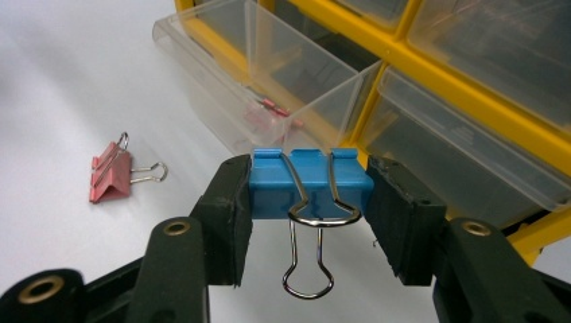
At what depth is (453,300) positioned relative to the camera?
2.52 inches

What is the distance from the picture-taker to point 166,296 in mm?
49

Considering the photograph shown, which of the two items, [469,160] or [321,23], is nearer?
[469,160]

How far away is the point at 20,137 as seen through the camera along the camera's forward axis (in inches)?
9.82

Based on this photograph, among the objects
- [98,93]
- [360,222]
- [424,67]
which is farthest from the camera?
[98,93]

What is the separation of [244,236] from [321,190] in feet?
0.091

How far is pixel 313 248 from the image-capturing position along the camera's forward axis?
0.706 ft

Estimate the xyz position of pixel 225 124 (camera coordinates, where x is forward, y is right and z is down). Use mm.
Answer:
(212, -43, -26)

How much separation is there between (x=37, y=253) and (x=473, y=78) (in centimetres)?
28.7

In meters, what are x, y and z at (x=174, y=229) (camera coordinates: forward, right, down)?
(0.068, -0.026, 0.016)

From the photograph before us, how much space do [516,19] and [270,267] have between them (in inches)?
7.53

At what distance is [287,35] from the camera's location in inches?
8.20

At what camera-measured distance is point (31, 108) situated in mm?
269

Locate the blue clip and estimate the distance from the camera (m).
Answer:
(309, 183), 0.094 m

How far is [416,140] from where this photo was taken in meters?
0.195

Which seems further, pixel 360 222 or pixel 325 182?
pixel 360 222

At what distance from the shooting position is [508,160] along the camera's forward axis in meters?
0.149

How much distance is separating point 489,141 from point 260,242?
156 millimetres
